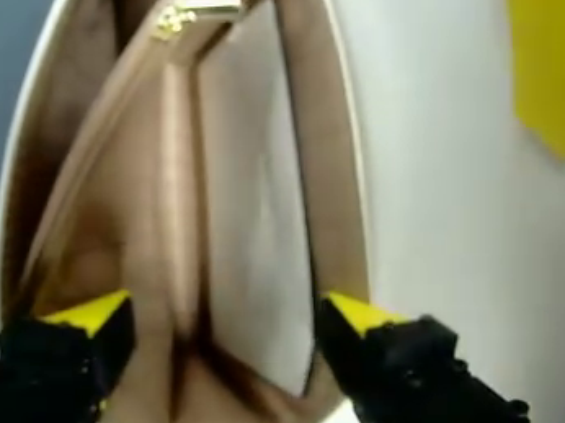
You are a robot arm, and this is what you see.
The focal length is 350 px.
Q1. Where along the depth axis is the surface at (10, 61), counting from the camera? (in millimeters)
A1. 139 mm

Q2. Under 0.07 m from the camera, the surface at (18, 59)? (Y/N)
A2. N

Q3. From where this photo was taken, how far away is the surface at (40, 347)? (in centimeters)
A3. 6.3 cm

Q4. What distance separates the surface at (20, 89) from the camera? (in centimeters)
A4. 14.4 cm

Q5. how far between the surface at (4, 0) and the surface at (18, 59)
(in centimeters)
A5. 4.7 cm

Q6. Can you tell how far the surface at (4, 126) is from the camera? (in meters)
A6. 0.141 m

